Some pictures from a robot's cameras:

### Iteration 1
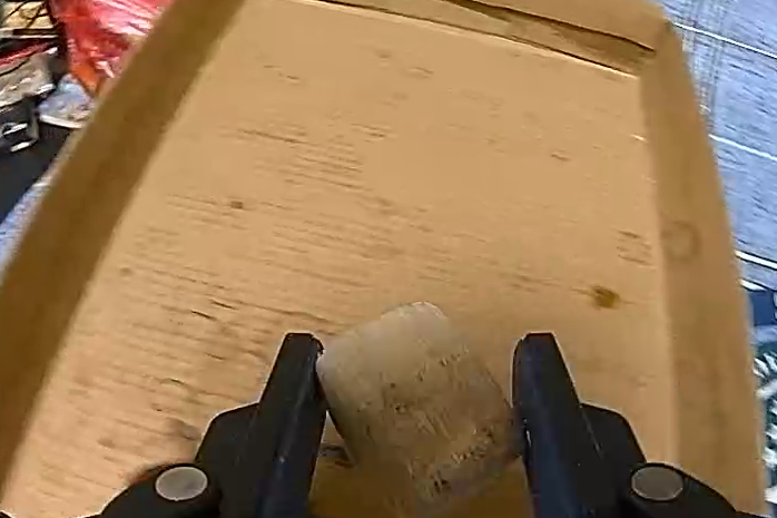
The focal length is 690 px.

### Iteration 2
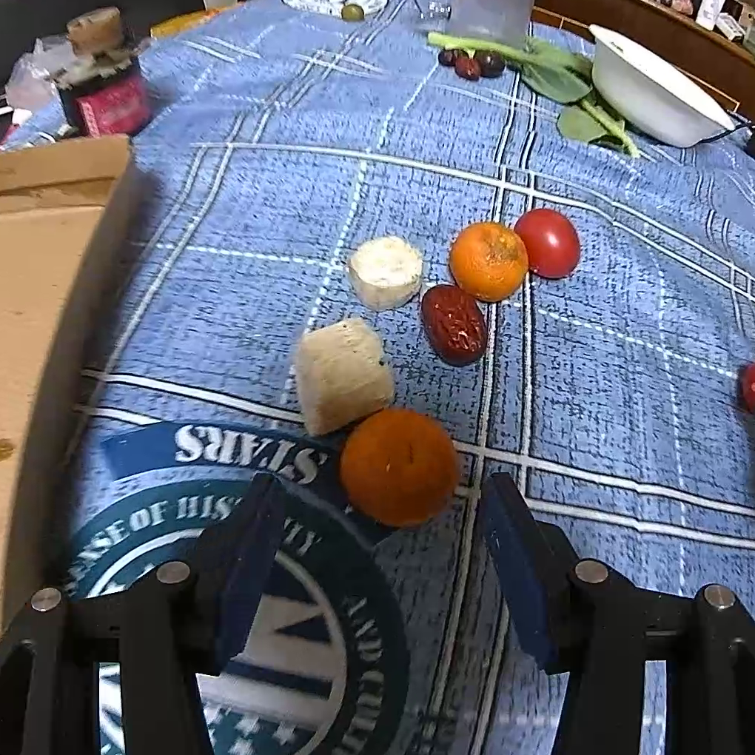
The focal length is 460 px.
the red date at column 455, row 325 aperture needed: 22 millimetres.
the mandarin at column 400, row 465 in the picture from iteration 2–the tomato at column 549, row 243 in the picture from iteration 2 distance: 121 millimetres.
